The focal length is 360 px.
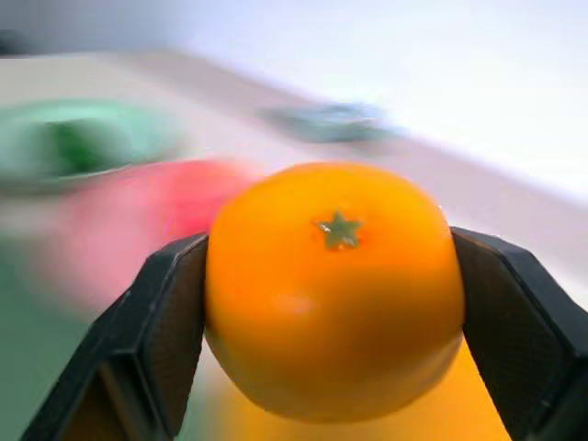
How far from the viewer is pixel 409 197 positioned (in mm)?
90

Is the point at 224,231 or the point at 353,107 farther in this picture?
the point at 353,107

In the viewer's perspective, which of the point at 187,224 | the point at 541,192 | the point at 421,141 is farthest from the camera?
the point at 421,141

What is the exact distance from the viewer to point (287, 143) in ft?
1.623

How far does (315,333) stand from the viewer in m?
0.072

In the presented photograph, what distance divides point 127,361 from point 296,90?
68.1 cm

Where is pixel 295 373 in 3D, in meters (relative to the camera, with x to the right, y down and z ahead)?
(0.001, 0.031, 0.074)

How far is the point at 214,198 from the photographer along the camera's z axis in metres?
0.263

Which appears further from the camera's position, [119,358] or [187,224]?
[187,224]

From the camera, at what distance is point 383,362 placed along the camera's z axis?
7.3cm

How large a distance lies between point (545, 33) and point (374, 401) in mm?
537

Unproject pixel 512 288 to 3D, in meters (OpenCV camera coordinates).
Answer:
(0.043, 0.013, 0.069)

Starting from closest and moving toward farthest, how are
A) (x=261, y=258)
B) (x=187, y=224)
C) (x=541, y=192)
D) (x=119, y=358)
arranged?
(x=119, y=358), (x=261, y=258), (x=187, y=224), (x=541, y=192)

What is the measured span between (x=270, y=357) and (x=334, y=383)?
1.4 cm

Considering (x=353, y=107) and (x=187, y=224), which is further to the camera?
(x=353, y=107)

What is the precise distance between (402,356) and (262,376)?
3.0 centimetres

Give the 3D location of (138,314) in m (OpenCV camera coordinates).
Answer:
(-0.026, 0.017, 0.062)

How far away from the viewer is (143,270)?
0.073 m

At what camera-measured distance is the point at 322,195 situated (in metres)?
0.088

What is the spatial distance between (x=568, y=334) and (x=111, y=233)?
0.302m

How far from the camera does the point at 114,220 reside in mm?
306

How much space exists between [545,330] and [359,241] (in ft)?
0.119

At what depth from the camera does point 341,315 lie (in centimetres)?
7.2
